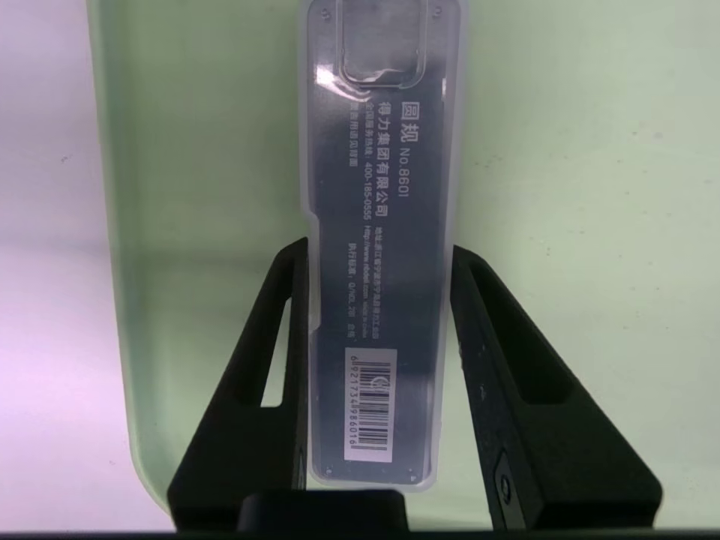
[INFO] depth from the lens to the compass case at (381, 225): 0.133 m
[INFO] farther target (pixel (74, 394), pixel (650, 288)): pixel (74, 394)
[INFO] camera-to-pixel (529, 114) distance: 0.124 m
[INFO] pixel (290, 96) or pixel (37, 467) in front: pixel (290, 96)
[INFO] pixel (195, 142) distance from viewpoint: 0.130 m
